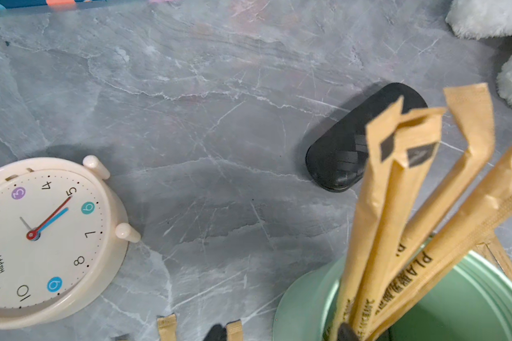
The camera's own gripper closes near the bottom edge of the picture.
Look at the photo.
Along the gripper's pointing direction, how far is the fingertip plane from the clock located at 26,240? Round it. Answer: 11 centimetres
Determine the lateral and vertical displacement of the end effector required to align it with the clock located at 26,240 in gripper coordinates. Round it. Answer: Left: 20 centimetres, then down: 5 centimetres
